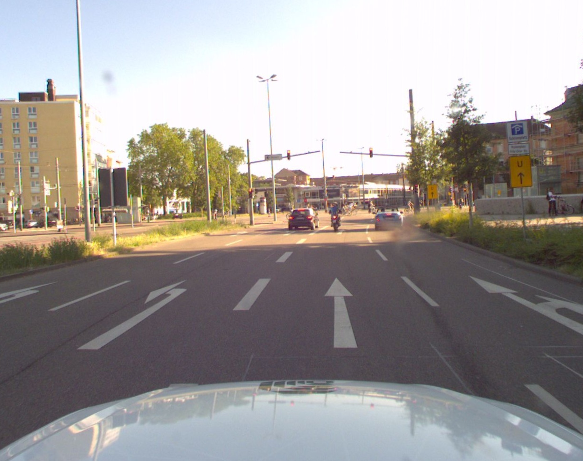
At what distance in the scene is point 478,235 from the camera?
1593 centimetres

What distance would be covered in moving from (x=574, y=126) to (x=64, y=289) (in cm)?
1025

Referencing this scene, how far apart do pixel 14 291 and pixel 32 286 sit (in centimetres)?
61

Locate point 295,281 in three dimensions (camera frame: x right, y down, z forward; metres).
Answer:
(0.07, 1.03, 9.61)

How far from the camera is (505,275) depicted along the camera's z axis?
9.74m

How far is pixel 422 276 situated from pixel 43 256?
10.4 meters

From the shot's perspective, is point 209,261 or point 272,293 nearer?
point 272,293

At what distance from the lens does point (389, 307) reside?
6.97m

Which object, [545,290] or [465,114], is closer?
[545,290]

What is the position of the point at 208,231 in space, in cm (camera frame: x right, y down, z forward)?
(-518, 5, 2836)

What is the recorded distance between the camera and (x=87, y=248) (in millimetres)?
15069

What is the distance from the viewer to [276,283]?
30.8 ft

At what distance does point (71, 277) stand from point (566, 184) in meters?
55.2

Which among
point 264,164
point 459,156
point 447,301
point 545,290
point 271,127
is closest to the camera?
point 447,301

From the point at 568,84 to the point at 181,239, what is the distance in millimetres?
17944

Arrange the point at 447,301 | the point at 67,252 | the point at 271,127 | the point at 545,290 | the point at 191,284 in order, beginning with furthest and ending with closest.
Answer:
the point at 271,127 > the point at 67,252 > the point at 191,284 > the point at 545,290 > the point at 447,301

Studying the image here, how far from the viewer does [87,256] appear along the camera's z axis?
14674mm

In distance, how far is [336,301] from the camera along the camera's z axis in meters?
7.54

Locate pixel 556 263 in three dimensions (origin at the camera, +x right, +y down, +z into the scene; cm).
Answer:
(570, 68, 993)

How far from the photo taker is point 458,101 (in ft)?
60.1

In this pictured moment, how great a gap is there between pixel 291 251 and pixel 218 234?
11.8 m

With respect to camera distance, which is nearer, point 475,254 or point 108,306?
point 108,306

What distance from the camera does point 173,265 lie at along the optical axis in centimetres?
1268
